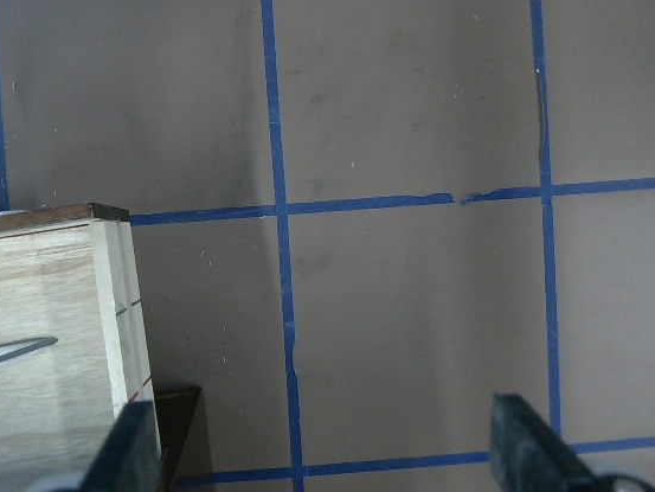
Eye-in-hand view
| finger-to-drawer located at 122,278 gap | 214 millimeters |
